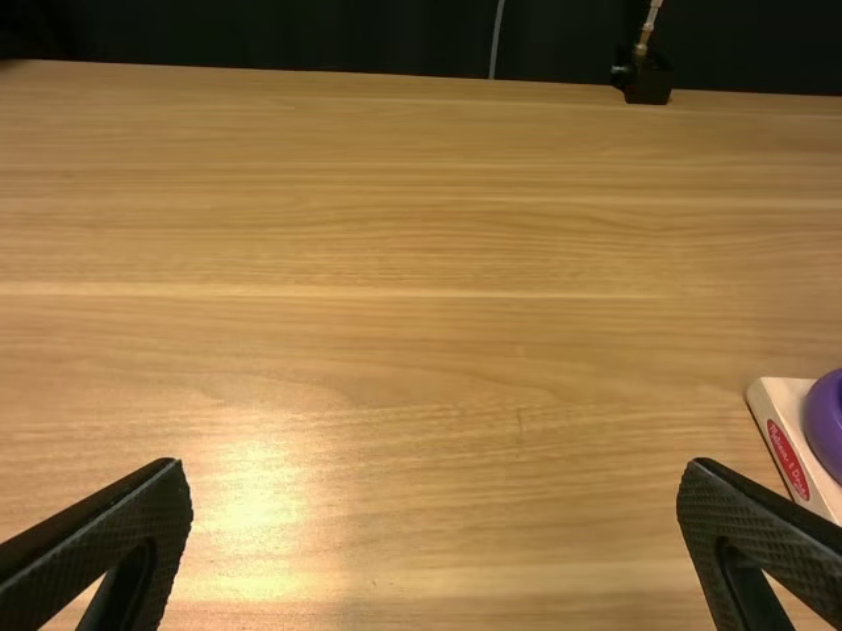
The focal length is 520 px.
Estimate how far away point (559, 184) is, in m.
0.41
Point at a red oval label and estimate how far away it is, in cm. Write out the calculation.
Location: (787, 460)
Edges: (767, 420), (807, 500)
Size in pixels = sqrt((807 - 767)^2 + (500 - 420)^2) = 89 px
Physical size ≈ 3.8 cm
Distance = focal length * physical size / size in pixels = 520 * 3.8 / 89 = 22.2 cm
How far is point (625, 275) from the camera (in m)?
0.33
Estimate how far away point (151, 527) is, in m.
0.07
